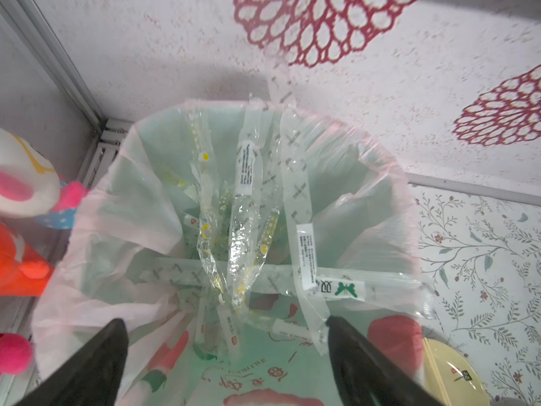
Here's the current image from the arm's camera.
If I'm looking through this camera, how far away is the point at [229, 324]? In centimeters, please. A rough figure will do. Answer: 18
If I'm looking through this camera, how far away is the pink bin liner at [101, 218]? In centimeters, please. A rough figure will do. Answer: 13
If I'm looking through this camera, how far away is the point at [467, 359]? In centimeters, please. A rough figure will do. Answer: 41
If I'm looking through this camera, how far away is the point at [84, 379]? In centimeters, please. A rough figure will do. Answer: 6
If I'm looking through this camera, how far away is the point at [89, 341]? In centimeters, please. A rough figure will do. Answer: 7
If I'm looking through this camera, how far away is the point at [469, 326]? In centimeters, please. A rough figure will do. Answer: 43
